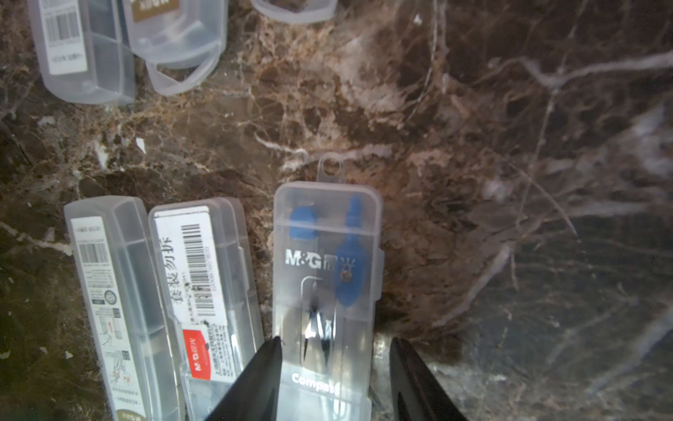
Prompt: left or right of the gripper, the white label seen at <61, 19>?
Response: Pretty sure it's left.

Prompt: The white label seen at <61, 19> — how far ahead of the fingertips along the approach axis?
Response: That'd be 66 millimetres.

